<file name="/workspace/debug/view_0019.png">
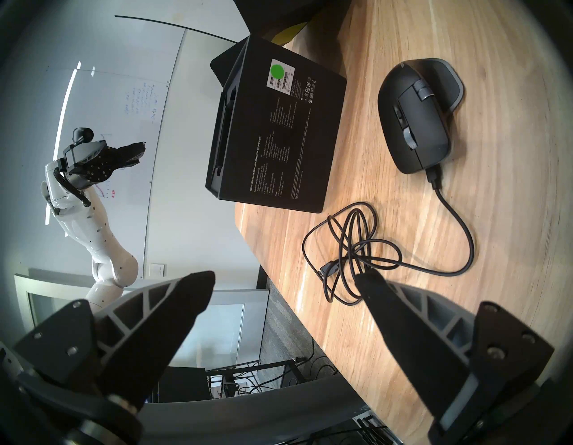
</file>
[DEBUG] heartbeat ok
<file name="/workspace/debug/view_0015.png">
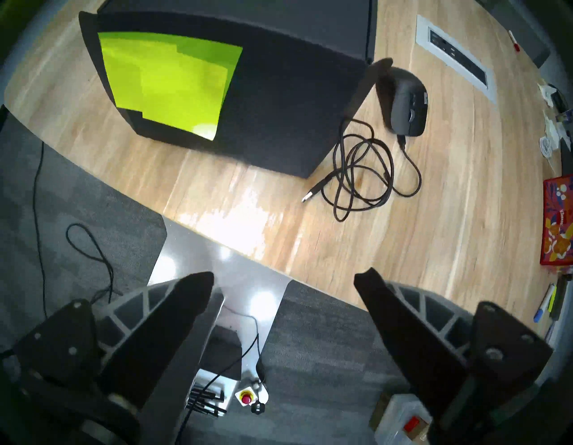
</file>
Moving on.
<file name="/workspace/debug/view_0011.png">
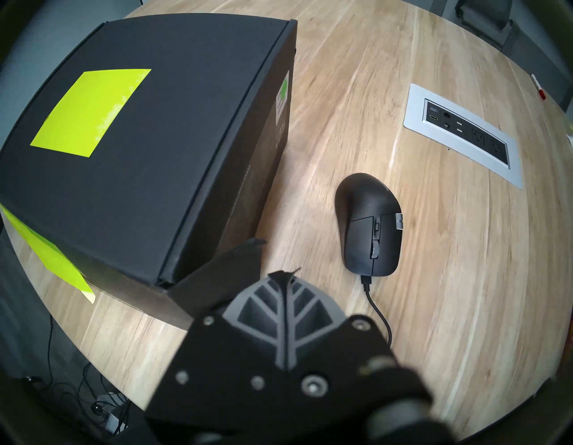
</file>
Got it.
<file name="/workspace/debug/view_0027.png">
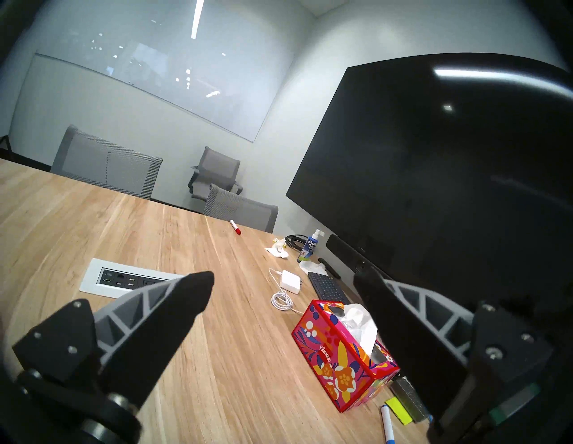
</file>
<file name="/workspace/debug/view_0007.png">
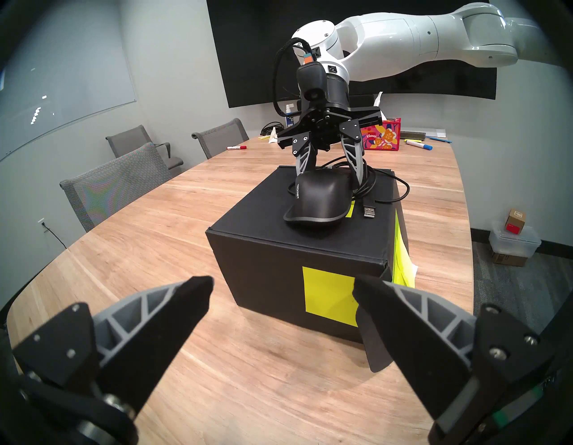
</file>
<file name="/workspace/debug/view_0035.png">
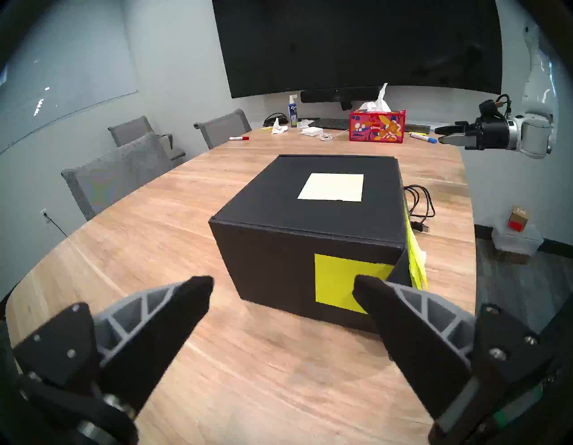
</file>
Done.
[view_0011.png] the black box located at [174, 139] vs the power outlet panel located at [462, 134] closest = The black box
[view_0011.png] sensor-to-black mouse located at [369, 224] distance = 22.0 cm
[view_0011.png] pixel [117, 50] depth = 14.4 cm
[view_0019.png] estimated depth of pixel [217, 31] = 162.1 cm
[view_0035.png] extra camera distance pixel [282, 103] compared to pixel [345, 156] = 115.1 cm
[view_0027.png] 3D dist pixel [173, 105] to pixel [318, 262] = 222.8 cm
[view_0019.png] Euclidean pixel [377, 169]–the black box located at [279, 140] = 12.8 cm
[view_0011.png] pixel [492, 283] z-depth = 23.7 cm
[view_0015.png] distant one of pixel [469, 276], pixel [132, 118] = Pixel [469, 276]
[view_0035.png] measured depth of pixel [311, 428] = 19.1 cm
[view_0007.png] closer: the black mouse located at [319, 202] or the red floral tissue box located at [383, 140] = The black mouse
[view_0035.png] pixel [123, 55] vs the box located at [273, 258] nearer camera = The box located at [273, 258]
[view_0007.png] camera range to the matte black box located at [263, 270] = 25.7 cm
